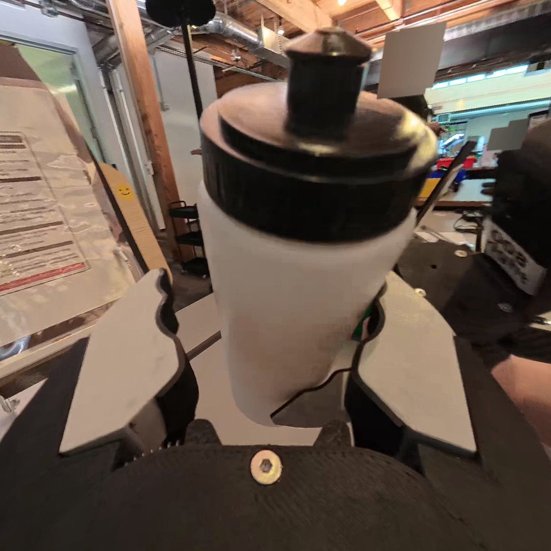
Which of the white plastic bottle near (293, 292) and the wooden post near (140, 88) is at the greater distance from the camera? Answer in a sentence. In terms of distance to the camera, between the white plastic bottle near (293, 292) and the wooden post near (140, 88) the larger belongs to the wooden post.
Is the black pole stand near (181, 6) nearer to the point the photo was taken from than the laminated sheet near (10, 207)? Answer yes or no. no
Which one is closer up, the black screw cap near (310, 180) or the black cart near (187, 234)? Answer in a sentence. Of the black cart near (187, 234) and the black screw cap near (310, 180), the one nearer the lens is the black screw cap.
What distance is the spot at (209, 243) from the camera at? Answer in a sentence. The spot at (209, 243) has a depth from the camera of 8.4 centimetres.
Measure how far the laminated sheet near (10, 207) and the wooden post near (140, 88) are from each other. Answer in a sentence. A string stretched from the laminated sheet near (10, 207) to the wooden post near (140, 88) would measure 293.6 centimetres.
